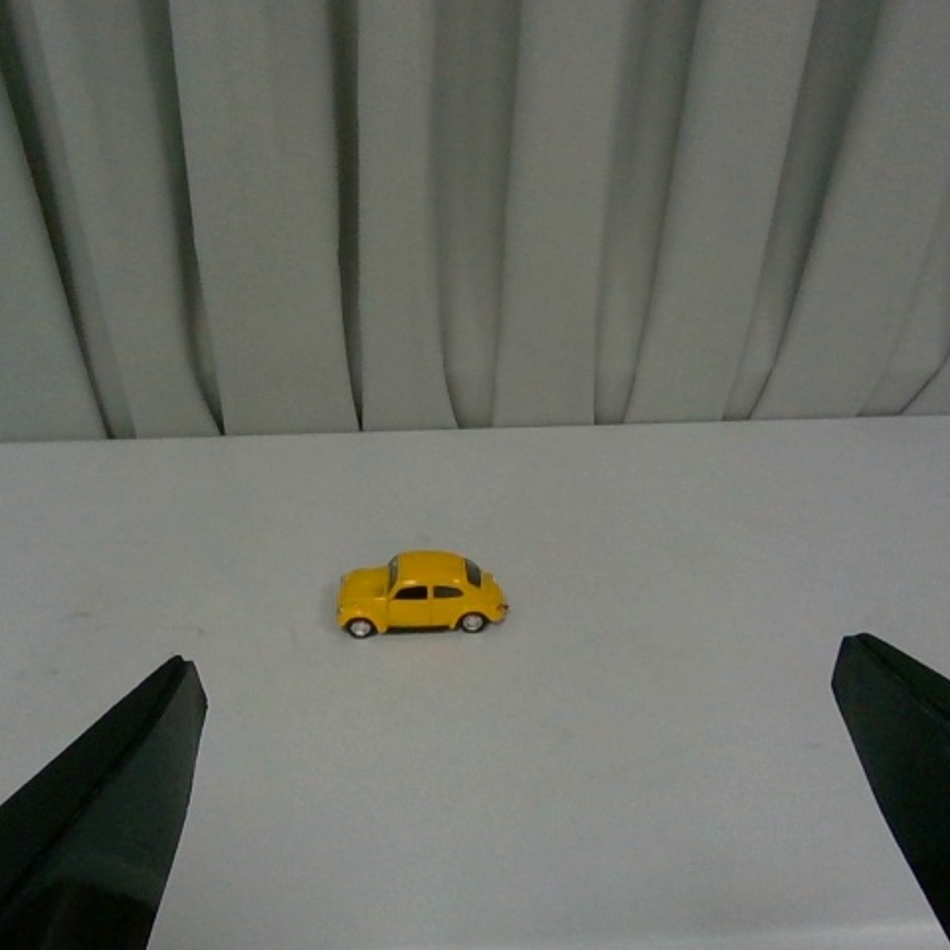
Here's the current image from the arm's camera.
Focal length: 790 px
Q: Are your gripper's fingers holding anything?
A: No, nothing.
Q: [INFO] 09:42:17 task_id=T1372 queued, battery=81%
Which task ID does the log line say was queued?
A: The queued task ID is T1372.
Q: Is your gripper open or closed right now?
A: It's open.
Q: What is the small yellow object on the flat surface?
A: A toy car.
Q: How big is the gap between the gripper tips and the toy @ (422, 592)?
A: 372 mm
